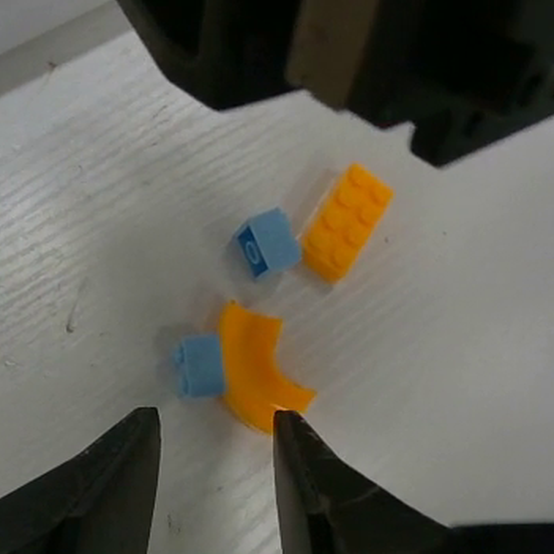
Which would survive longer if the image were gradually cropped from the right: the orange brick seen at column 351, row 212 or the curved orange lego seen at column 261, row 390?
The curved orange lego.
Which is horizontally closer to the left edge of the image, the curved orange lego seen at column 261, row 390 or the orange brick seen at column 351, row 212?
The curved orange lego.
